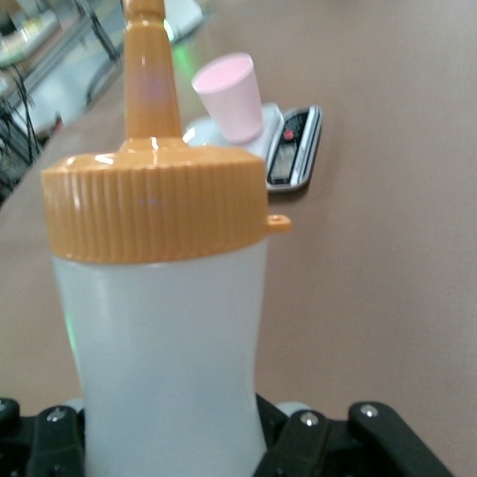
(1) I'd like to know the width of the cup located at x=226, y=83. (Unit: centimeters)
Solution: Around 6.5 centimeters.
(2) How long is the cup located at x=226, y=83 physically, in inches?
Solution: Around 4.2 inches.
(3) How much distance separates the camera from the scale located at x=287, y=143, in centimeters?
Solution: Around 48.2 centimeters.
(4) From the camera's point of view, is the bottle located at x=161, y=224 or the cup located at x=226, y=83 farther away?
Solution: The cup.
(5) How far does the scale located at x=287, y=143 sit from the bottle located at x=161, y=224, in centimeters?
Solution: Around 43.7 centimeters.
